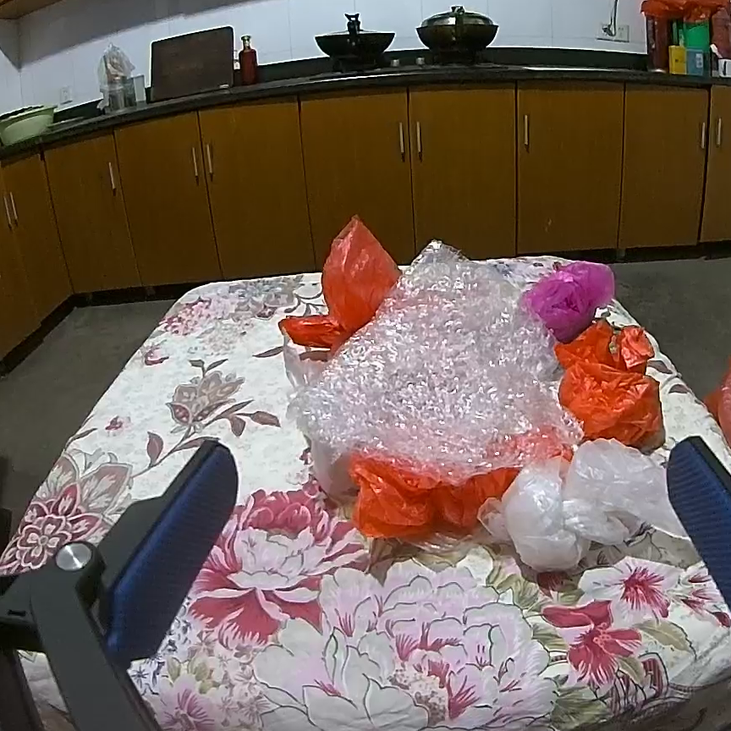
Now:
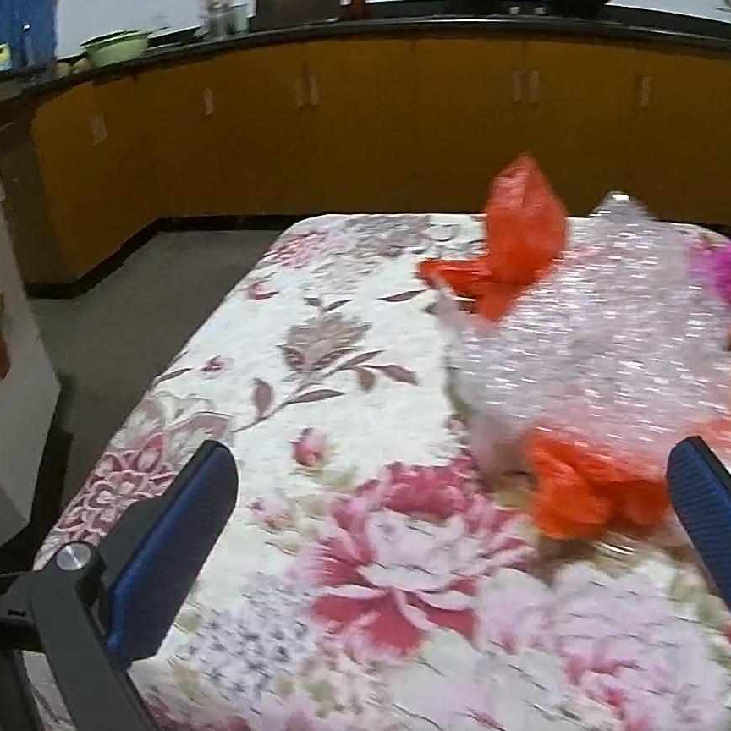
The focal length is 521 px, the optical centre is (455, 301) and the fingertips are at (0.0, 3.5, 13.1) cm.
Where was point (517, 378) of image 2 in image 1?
[336, 410]
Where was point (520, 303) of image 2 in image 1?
[346, 347]
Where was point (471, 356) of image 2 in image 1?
[302, 395]
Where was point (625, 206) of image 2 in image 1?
[442, 252]
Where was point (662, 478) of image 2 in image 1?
[465, 483]
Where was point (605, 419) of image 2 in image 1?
[415, 438]
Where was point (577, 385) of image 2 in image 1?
[392, 411]
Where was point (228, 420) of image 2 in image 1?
[128, 468]
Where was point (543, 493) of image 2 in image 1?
[362, 503]
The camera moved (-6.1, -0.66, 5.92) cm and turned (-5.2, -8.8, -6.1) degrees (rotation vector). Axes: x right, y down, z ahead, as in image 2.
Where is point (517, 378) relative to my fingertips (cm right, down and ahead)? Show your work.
Same point in image 1: (336, 410)
Lens distortion: small
With the camera's turn undone = (336, 410) rotated by (5.2, 8.8, 6.1) degrees = (411, 351)
Shift in x = 411 - 517 = -106 px
Pixels from centre = 411 - 455 = -44 px
Depth = (focal length × move right - pixels from centre × move ahead) / shift = (521 × (-6.1) - (-44) × 5.92) / (-106) = (-3178.1 - (-260.48)) / (-106) = -2917.62 / (-106) = 27.5 cm
Right of the camera = (x - centre x) × depth / focal length = (517 - 455) × 27.5 / 521 = 3.3 cm
Down from the camera = (y - centre y) × depth / focal length = (378 - 301) × 27.5 / 521 = 4.1 cm
From the fingertips = (right, down, depth) - fingertips = (3.3, 4.1, 27.5) - (0.0, 3.5, 13.1) = (3.3, 0.6, 14.4) cm
If I closed now, would that point be between the fingertips? no
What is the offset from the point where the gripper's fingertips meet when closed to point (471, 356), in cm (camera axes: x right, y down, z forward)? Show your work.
Same point in image 1: (302, 395)
Lens distortion: too large to triangulate
Depth by eye ≈ 27.8 cm
Right of the camera = (x - centre x) × depth / focal length = (471 - 455) × 27.8 / 521 = 0.9 cm
Down from the camera = (y - centre y) × depth / focal length = (356 - 301) × 27.8 / 521 = 2.9 cm
From the fingertips = (right, down, depth) - fingertips = (0.9, 2.9, 27.8) - (0.0, 3.5, 13.1) = (0.9, -0.6, 14.7) cm
If I closed now, would that point be between the fingertips? no
